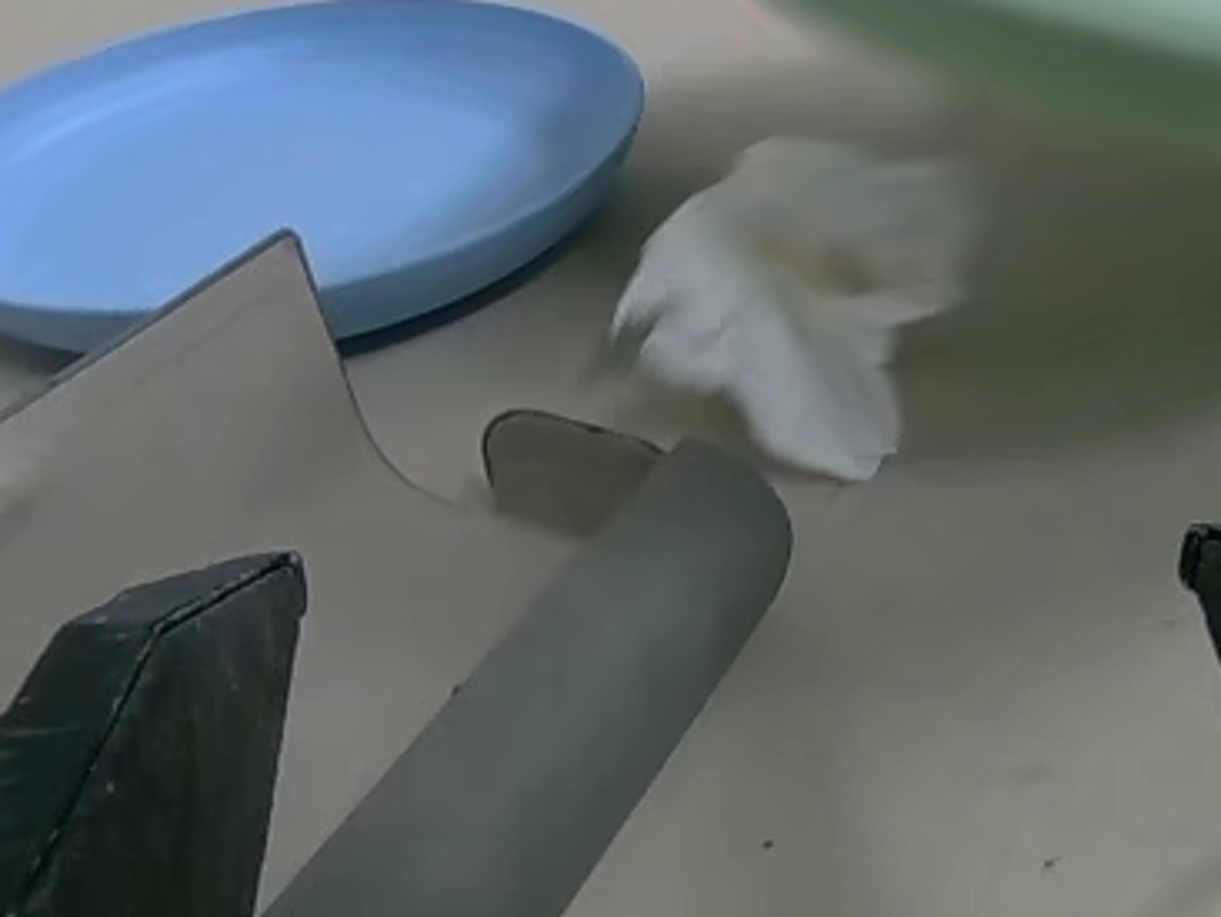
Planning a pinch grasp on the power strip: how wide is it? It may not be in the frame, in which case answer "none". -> none
Let's figure out how wide the crumpled white tissue is. It may not be in the frame, in which case answer "none". -> About 5.2 cm.
